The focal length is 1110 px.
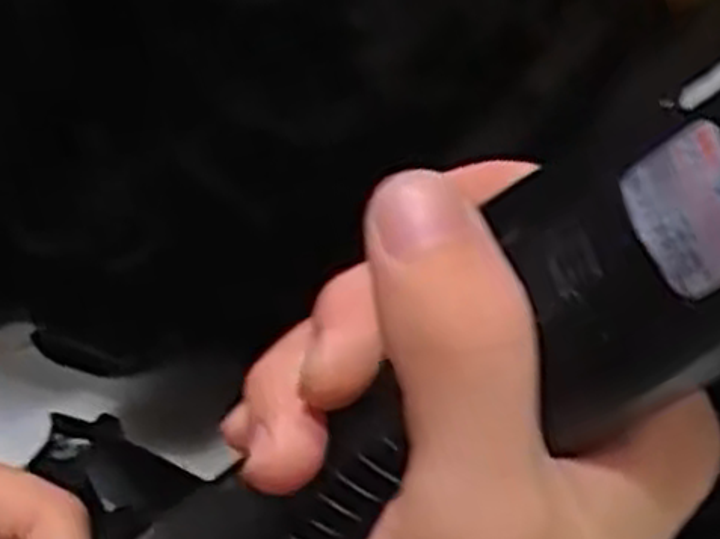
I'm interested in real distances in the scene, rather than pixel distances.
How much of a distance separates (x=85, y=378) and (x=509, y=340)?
0.36 meters

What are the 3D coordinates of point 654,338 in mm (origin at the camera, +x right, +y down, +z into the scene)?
(43, 10, 160)

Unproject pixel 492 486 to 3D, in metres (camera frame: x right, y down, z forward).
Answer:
(0.019, 0.032, 0.160)

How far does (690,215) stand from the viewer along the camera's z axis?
0.15m

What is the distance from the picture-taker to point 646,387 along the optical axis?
165mm

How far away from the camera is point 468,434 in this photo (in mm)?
160

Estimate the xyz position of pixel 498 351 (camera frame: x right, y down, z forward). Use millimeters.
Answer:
(20, 12, 158)

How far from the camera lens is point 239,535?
8.50 inches

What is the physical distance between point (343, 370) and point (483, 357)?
3.8 centimetres

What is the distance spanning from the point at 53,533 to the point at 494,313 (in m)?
0.18

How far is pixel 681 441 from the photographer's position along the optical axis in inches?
7.46

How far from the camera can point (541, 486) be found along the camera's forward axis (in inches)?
6.45

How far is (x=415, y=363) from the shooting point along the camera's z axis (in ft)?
0.52

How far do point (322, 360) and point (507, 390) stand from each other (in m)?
0.04

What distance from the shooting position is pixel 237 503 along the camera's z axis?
21.7 cm

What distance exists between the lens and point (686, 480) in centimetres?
19.4
